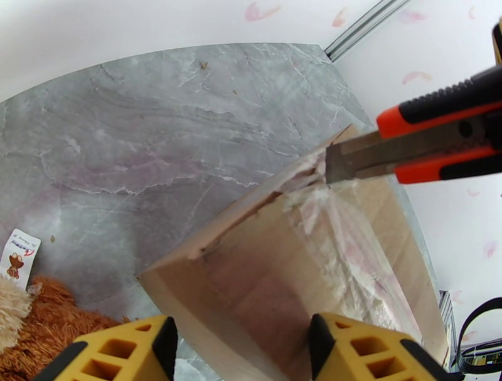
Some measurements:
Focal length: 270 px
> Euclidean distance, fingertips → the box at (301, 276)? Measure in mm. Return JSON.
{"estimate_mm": 27}
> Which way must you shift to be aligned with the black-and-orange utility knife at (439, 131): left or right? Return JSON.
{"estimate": "right"}
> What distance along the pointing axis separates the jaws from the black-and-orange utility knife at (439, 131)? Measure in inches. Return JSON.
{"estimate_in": 0.4}
